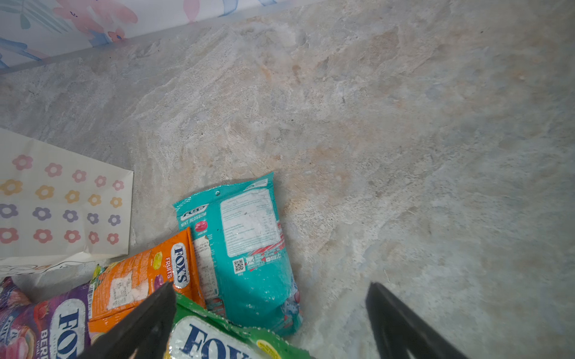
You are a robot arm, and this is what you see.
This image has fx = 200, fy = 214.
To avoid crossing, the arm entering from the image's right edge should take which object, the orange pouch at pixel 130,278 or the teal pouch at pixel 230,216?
the teal pouch
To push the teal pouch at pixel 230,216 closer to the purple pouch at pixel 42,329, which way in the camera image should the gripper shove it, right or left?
left
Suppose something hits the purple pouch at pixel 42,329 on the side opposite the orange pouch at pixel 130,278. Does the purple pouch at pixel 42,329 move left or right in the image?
right
